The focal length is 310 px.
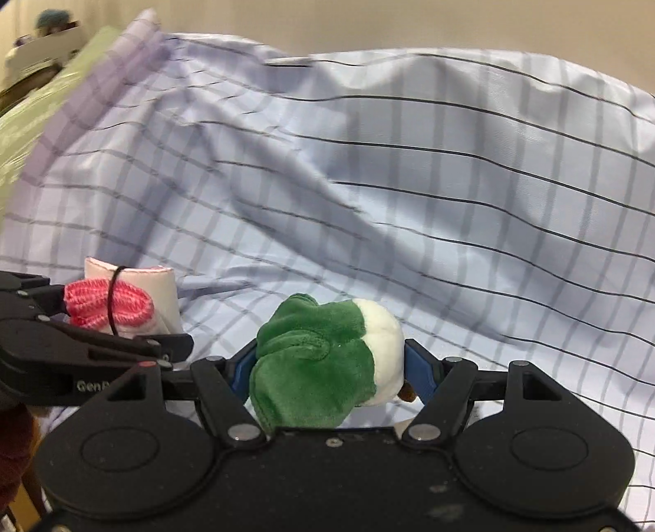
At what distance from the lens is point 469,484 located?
3.8 centimetres

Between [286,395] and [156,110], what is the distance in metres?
0.325

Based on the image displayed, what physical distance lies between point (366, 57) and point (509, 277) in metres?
0.207

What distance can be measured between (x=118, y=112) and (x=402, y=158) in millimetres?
300

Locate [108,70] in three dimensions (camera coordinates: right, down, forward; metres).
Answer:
(-0.249, -0.220, 0.226)

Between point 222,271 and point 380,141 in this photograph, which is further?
point 222,271

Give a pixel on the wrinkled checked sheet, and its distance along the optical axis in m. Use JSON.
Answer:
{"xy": [410, 183], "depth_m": 0.209}

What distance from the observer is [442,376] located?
92 millimetres

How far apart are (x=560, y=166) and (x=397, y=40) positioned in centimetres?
15.2

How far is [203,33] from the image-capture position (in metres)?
0.251

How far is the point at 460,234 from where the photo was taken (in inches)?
8.40

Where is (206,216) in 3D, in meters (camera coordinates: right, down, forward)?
(-0.129, -0.053, 0.305)

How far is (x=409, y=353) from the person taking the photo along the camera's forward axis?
0.381ft

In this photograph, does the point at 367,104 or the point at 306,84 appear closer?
the point at 367,104

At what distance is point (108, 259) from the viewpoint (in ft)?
0.778

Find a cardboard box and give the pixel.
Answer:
(43,52)

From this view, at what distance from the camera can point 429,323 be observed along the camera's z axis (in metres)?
0.249

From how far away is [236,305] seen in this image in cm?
30.5
